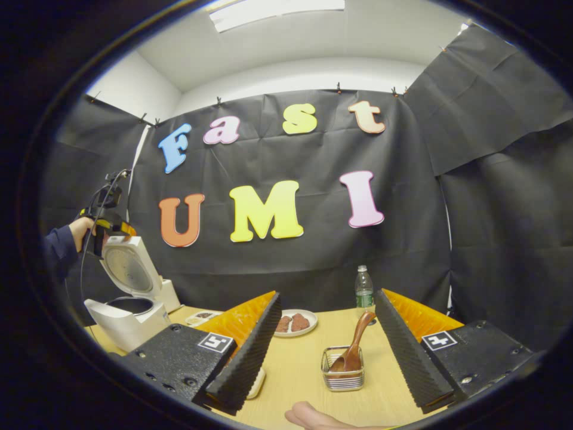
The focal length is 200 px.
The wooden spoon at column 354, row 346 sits 11.2 inches from the camera.
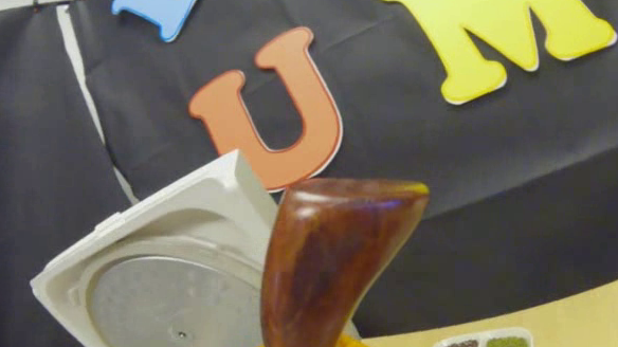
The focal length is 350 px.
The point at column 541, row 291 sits 19.4 inches from the camera.
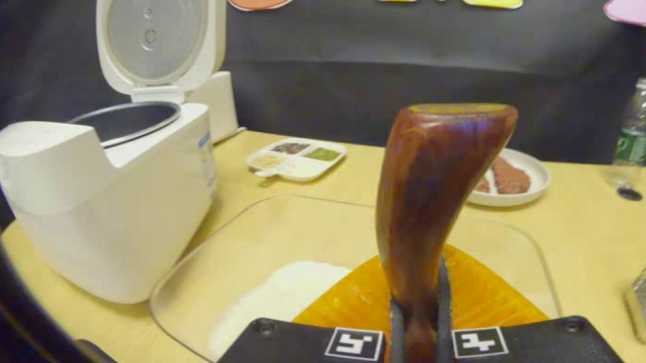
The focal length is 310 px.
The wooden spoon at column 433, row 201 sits 2.8 inches from the camera.
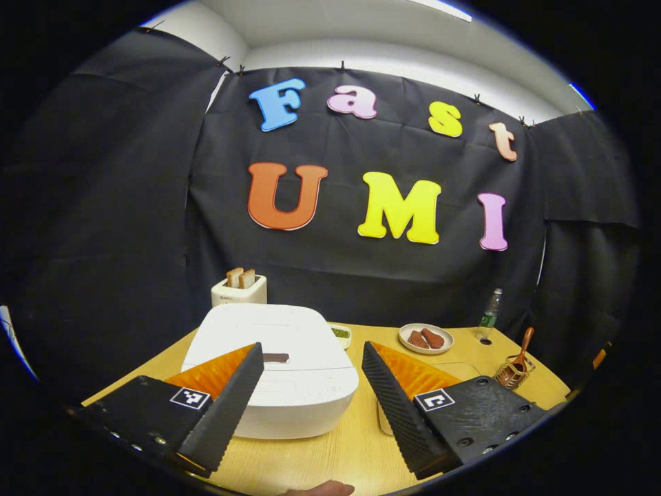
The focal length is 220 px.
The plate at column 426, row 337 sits 23.1 inches from the camera.
